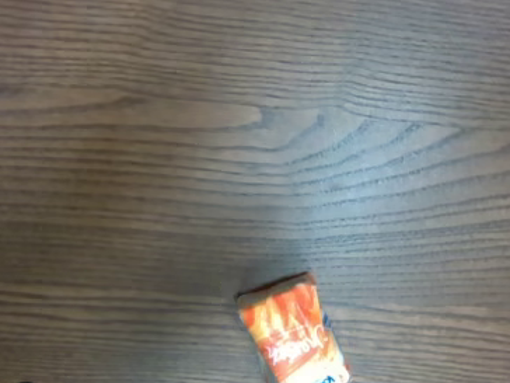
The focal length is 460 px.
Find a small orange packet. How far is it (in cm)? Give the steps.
Pixel: (286, 321)
Edge pixels: (258, 354), (329, 328)
Size in pixels = sqrt((329 - 258)^2 + (354 - 328)^2) = 76 px
Physical size ≈ 4.6 cm
Depth = focal length * physical size / size in pixels = 460 * 4.6 / 76 = 27.8 cm
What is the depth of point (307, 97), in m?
0.29
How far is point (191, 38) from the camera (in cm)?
27.9
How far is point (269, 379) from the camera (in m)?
0.31
